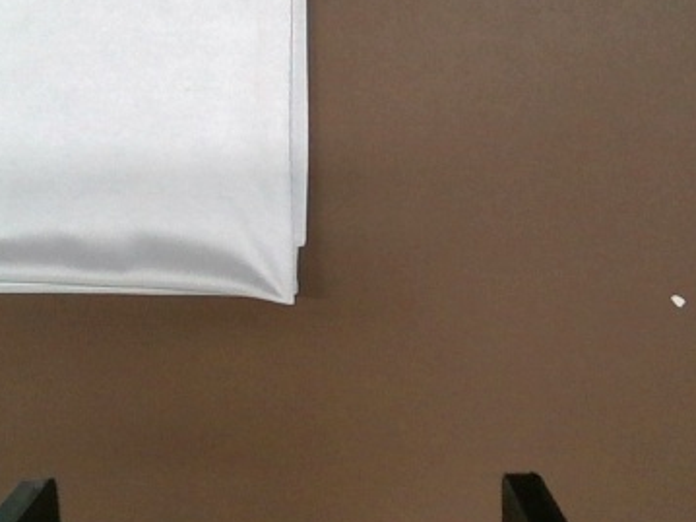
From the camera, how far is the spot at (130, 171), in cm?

55.1

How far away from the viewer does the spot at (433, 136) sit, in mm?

541

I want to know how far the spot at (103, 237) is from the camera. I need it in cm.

56.1

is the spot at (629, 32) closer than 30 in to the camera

yes

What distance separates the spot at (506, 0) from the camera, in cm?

51.6

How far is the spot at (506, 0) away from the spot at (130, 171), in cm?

29.8

